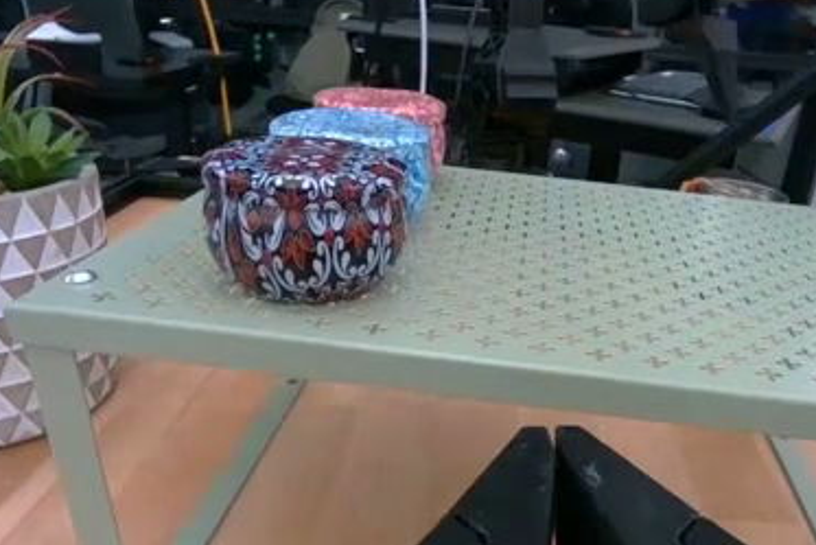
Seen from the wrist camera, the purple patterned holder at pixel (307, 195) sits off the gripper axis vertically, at 2.6 cm up.
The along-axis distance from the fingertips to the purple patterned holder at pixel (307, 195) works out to 8.7 cm.
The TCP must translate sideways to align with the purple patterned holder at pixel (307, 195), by 5.5 cm left.
